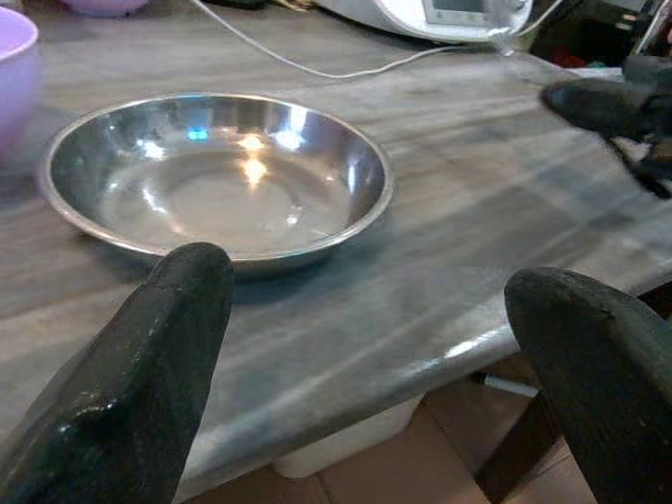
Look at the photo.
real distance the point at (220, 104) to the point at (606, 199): 0.27 meters
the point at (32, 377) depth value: 0.15 meters
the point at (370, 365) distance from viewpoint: 0.17 meters
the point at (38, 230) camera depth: 0.21 meters
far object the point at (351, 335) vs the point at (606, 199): the point at (606, 199)
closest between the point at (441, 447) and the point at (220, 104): the point at (220, 104)
